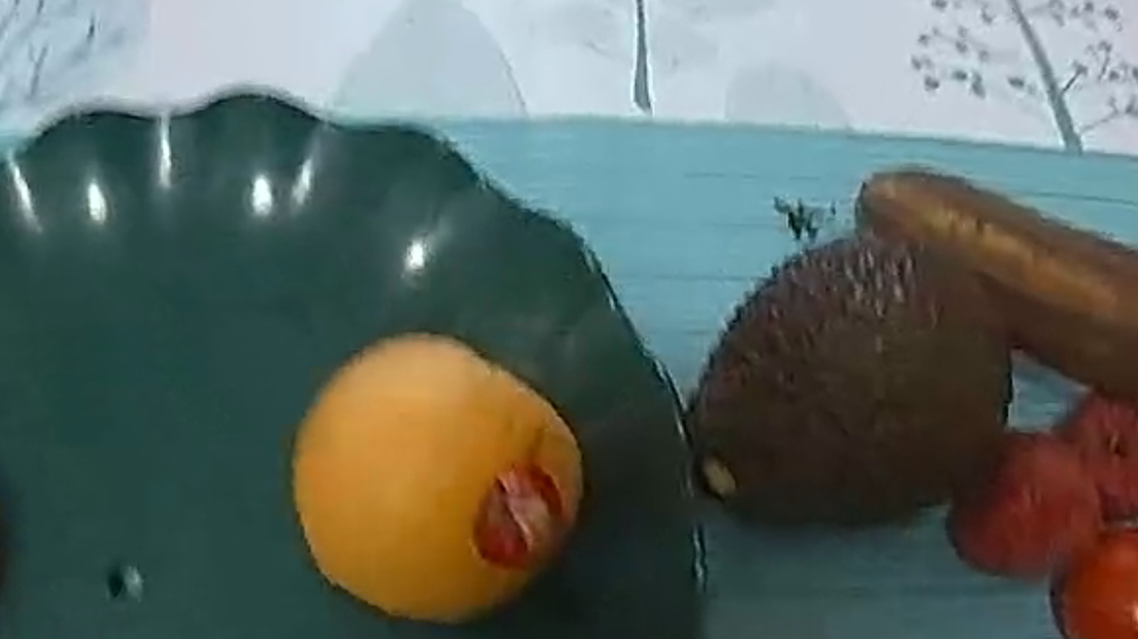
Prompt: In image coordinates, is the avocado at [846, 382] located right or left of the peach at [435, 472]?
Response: right

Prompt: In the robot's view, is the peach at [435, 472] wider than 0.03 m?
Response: yes

